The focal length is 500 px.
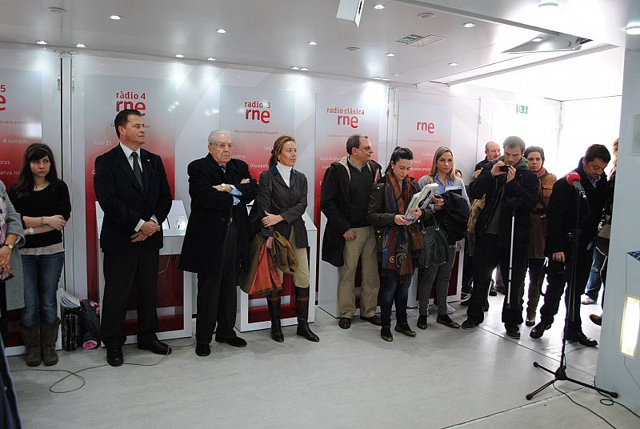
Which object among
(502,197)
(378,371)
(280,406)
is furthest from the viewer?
(502,197)

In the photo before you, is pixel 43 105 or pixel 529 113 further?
pixel 529 113

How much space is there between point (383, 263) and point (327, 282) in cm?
98

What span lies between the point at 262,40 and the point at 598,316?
13.4 feet

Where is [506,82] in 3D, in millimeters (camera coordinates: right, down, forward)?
(2439, -1726, 6621)

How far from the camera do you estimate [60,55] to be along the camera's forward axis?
4.60m

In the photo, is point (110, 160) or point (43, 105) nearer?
point (110, 160)

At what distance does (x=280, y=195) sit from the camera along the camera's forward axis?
432 centimetres

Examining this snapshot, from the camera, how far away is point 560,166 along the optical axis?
832 cm

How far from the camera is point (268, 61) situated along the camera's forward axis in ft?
16.9

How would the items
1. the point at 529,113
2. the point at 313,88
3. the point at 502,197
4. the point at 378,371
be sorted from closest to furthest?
the point at 378,371, the point at 502,197, the point at 313,88, the point at 529,113

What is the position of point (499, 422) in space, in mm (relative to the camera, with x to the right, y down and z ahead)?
(1109, 1282, 3119)

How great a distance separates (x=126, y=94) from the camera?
486 cm

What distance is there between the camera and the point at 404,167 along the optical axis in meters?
4.46

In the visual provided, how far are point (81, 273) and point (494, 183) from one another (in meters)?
3.95

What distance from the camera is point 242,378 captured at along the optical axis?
365 centimetres

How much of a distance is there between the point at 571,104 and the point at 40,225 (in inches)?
303

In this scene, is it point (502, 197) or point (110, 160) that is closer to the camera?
point (110, 160)

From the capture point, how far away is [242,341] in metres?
4.29

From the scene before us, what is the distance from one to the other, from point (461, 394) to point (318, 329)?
1630 millimetres

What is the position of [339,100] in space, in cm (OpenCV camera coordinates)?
(23, -133, 591)

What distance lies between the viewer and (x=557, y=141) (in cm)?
824

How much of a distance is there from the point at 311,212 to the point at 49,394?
130 inches
